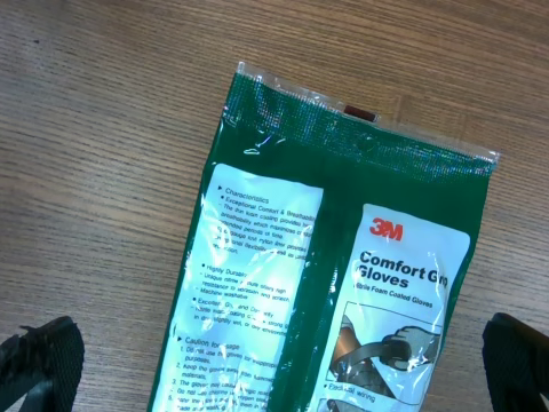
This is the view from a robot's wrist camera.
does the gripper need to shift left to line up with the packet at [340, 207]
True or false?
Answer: false
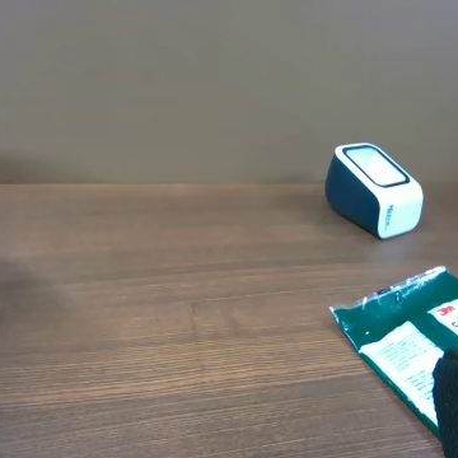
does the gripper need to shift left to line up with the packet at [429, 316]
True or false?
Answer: false
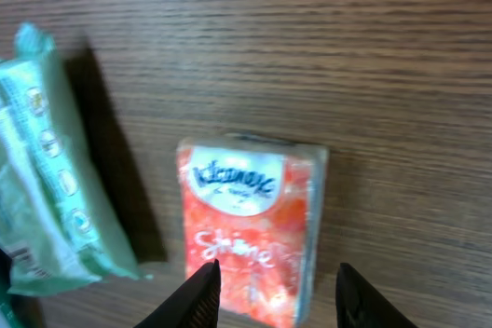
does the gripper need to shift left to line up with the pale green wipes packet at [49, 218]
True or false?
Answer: true
